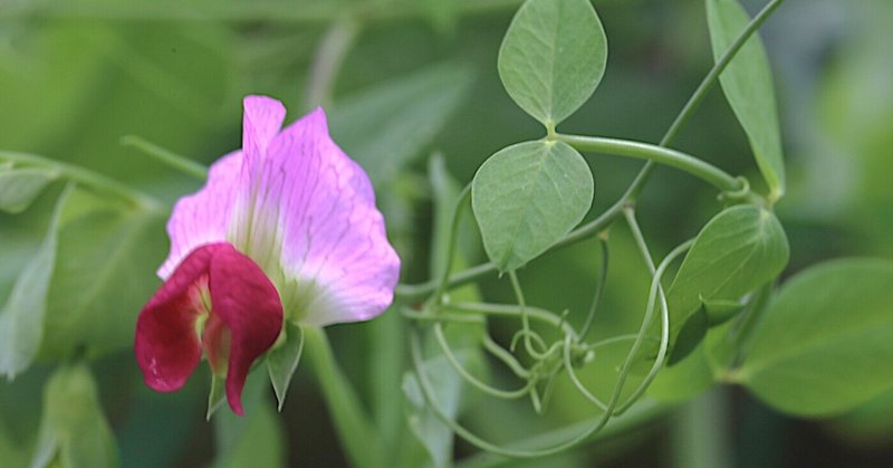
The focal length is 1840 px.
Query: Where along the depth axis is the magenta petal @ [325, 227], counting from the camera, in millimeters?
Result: About 205 millimeters
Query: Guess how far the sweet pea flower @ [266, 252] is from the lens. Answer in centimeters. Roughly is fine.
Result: About 21 centimeters
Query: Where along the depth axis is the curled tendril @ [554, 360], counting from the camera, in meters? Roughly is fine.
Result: About 0.23 meters
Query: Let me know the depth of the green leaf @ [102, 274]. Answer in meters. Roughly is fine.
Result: About 0.26 meters
